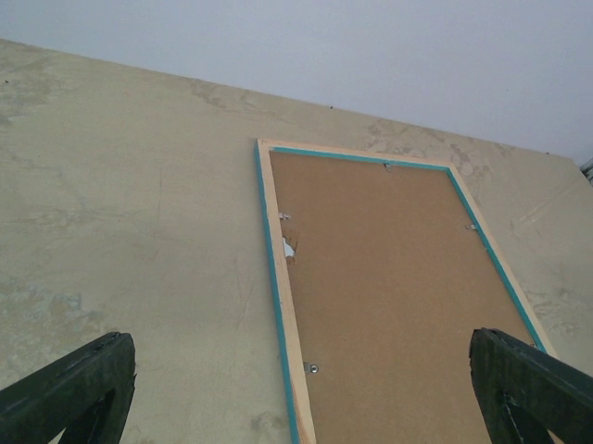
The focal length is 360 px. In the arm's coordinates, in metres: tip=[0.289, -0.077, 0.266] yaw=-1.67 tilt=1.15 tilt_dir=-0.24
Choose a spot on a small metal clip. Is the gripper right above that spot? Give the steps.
Small metal clip: pixel (309, 367)
Going straight down, the gripper lands: below the image
Error right in the image ≈ 0.083 m
Error up in the image ≈ 0.076 m
Image right, in the arm's axes = (cos(yaw), sin(yaw)) = (cos(-1.67), sin(-1.67)) = (-0.099, -0.995)
Image up, in the arm's axes = (-sin(yaw), cos(yaw)) = (0.995, -0.099)
Move = error right × image right + error up × image up = 0.083 × (-0.099, -0.995) + 0.076 × (0.995, -0.099) = (0.067, -0.090) m
New position = tip + move = (0.289, -0.077) + (0.067, -0.090) = (0.356, -0.167) m
Distance to move = √(0.067² + (-0.090)²) = 0.112 m
Lined up (within 0.02 m)? 0.112 ≥ 0.02, so no
